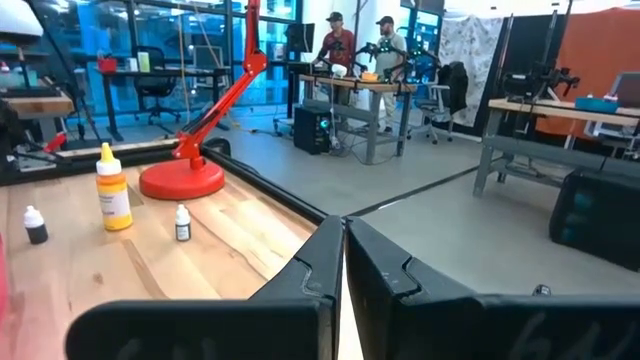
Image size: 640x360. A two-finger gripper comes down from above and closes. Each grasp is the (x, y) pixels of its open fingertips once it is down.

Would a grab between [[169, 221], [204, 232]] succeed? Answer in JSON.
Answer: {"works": true}

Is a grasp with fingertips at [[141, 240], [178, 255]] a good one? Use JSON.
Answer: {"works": false, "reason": "misses"}

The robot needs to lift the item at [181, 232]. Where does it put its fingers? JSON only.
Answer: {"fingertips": [[167, 231], [198, 227]]}

